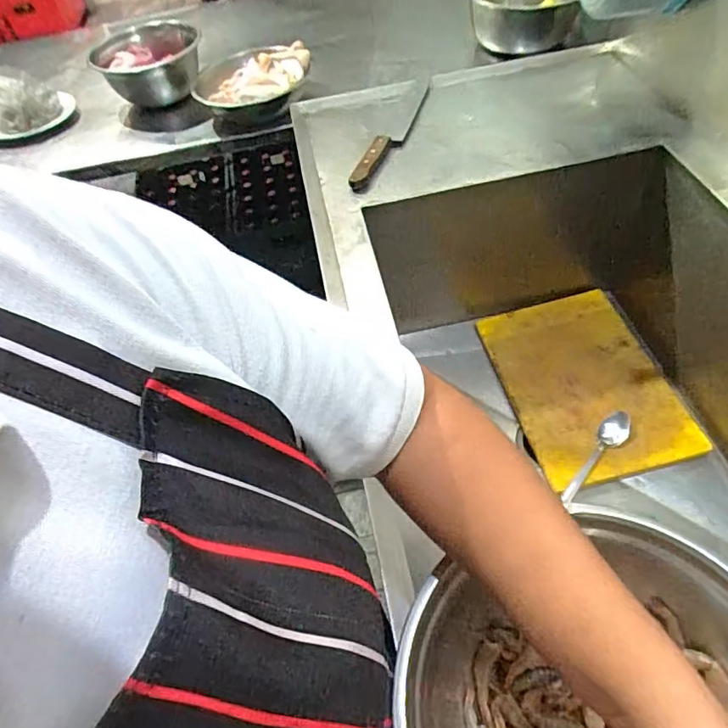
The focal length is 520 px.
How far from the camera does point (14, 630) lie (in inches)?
5.29

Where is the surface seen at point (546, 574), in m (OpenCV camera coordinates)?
(0.087, 0.100, 0.249)

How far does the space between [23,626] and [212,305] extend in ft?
0.398

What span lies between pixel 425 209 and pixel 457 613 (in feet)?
1.971

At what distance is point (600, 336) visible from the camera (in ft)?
3.111

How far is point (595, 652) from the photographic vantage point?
0.228 m

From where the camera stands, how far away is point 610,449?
0.813 metres

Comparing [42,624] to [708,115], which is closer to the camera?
[42,624]

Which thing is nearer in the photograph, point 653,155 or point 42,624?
point 42,624

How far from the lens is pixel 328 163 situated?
82.5 cm

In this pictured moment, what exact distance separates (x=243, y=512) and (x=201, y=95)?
1.070 metres

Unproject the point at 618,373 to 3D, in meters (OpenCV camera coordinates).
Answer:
(0.434, 0.017, 0.893)

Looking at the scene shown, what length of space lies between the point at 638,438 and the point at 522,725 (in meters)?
0.568

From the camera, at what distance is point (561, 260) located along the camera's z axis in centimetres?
100.5

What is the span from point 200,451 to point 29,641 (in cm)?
6.7

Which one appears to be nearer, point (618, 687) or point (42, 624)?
point (42, 624)

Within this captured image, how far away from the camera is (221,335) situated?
210mm

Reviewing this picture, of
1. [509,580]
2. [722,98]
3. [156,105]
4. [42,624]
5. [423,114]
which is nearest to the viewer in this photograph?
[42,624]

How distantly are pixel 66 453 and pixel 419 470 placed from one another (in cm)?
19.1

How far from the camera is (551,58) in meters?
1.013

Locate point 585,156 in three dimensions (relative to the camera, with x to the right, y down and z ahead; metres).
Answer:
(0.353, -0.330, 0.832)

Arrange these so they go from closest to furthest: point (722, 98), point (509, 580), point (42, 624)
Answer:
point (42, 624) < point (509, 580) < point (722, 98)

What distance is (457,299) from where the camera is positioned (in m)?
0.990
